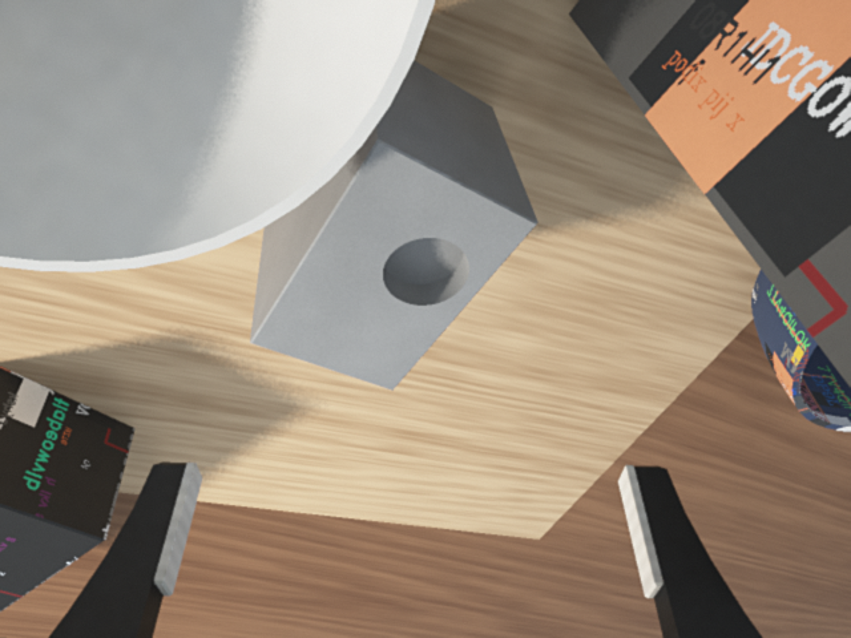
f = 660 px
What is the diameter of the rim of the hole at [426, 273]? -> 0.02m
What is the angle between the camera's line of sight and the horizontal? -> 46°
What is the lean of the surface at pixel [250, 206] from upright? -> 11°
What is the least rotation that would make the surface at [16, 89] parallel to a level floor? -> 61°
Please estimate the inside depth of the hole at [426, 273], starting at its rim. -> 0.01m
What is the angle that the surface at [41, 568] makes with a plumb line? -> 90°
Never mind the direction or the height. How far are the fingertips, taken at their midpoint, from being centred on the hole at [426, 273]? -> 0.01m
